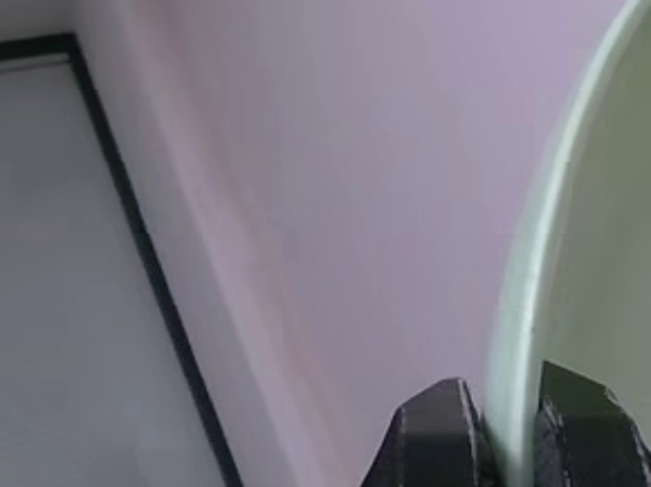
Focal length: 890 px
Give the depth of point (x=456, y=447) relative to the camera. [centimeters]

7.2 cm

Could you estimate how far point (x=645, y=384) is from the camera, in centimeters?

11.5 cm

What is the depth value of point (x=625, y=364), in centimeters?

11.3 cm

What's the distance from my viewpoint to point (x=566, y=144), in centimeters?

8.6 cm

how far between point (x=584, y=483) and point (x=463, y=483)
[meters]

0.010 m

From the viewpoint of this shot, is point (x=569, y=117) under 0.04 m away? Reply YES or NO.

NO

